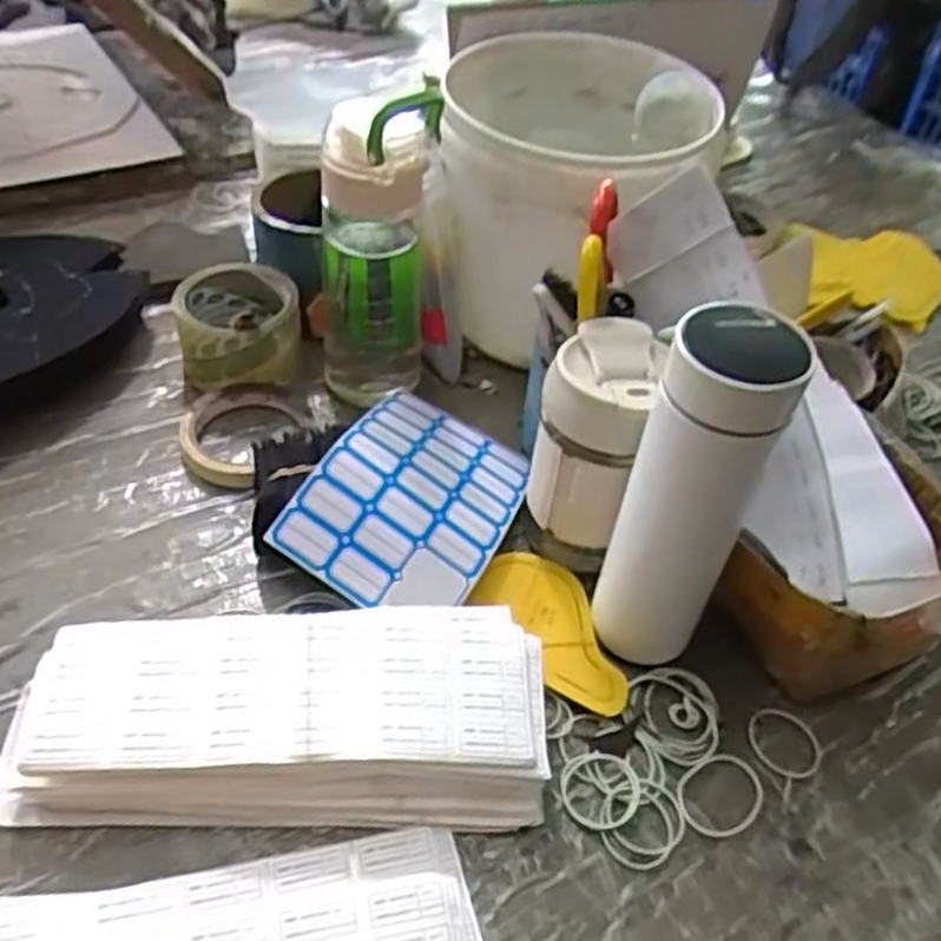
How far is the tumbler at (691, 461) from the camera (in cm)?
47.6
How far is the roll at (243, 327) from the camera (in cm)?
68.8
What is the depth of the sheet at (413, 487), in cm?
58.3
